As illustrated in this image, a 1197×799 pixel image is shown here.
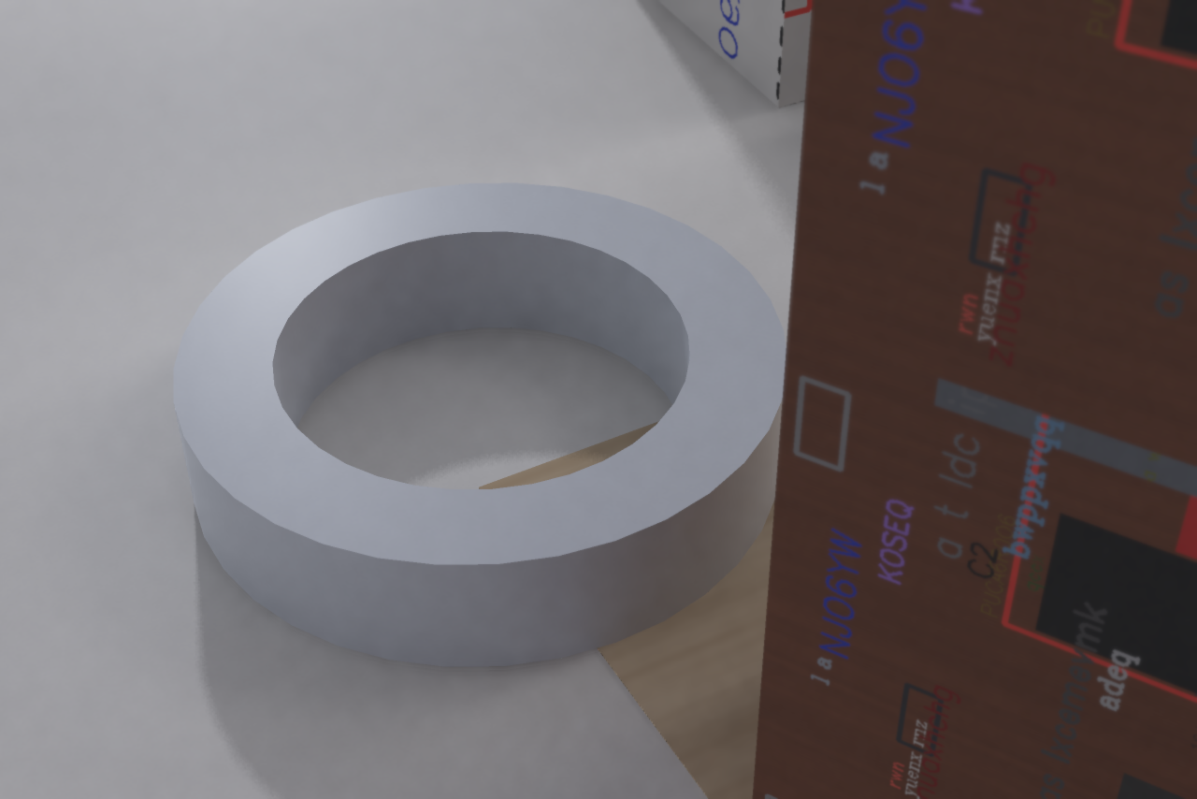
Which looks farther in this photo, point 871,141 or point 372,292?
point 372,292

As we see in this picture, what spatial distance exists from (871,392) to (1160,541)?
0.117ft

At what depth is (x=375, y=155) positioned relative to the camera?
1.404ft

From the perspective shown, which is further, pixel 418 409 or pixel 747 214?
pixel 747 214

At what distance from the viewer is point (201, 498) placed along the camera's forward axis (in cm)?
31.7

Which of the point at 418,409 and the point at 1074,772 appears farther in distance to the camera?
the point at 418,409

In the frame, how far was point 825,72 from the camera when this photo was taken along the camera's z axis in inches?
7.33

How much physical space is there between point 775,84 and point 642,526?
0.178 meters

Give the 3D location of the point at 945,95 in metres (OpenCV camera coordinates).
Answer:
(0.035, -0.030, 0.180)

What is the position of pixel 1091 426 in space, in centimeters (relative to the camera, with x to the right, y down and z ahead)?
(5.3, 0.3, 19.3)

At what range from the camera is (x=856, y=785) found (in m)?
0.249

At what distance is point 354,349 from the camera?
36.4cm

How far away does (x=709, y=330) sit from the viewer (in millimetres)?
335

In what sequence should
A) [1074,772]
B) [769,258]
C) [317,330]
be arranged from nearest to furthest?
[1074,772]
[317,330]
[769,258]

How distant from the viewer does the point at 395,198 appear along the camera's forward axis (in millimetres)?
369

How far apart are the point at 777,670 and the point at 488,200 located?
0.154 meters

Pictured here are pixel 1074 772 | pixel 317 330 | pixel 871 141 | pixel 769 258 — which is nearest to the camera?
pixel 871 141

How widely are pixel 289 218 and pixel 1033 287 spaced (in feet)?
0.821

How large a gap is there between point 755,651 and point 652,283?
0.079 metres

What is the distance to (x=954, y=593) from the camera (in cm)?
21.8

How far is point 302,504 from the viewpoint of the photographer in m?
0.299

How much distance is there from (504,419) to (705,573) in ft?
0.200

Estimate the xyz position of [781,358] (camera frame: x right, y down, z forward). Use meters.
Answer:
(0.033, -0.007, 0.328)
